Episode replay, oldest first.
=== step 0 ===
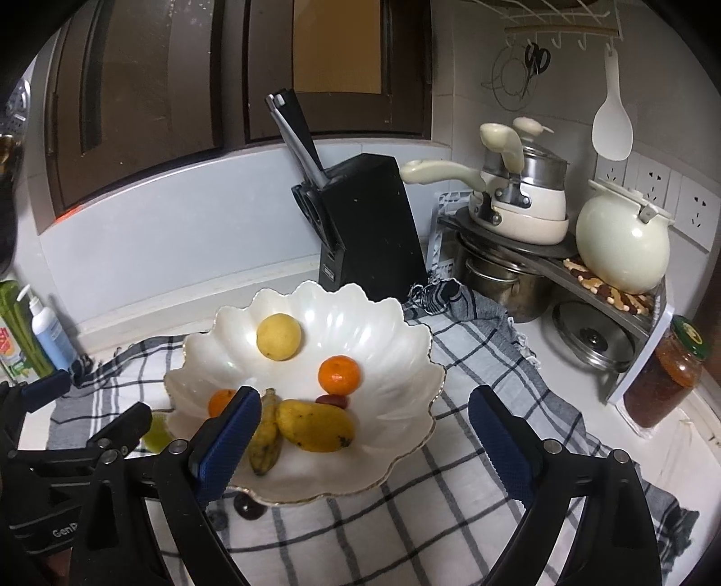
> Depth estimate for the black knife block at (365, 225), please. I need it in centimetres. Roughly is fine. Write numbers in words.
Thirty-four centimetres
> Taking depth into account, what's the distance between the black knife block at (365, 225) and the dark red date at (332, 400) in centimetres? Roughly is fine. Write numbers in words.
Twenty-one centimetres
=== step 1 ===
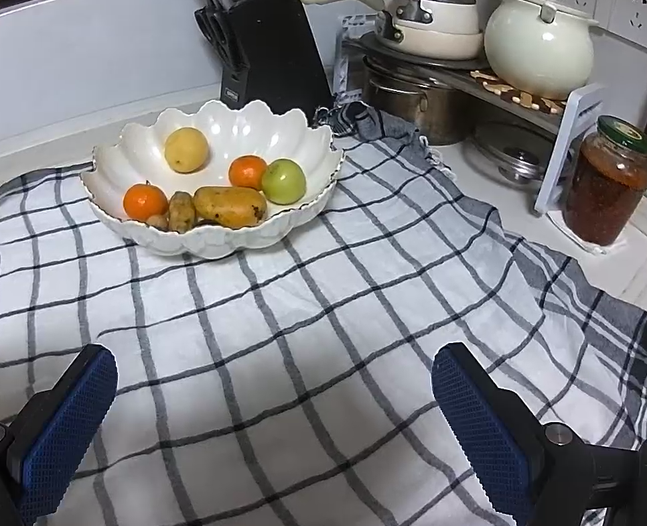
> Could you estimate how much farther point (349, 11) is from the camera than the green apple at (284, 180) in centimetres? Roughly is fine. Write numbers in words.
Sixteen centimetres
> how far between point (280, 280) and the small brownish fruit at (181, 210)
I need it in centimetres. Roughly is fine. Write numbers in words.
Twelve centimetres
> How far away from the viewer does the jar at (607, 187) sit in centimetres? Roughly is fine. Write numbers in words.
Forty centimetres
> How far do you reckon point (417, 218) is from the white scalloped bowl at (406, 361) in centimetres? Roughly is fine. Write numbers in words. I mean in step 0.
Twenty-seven centimetres
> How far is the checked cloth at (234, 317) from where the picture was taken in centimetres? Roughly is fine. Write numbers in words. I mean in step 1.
Thirty-five centimetres
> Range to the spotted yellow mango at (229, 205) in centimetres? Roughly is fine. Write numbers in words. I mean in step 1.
Forty centimetres
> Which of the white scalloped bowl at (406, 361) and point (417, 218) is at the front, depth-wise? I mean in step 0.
The white scalloped bowl at (406, 361)
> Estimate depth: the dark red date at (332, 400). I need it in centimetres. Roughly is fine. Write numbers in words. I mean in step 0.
Twenty-eight centimetres
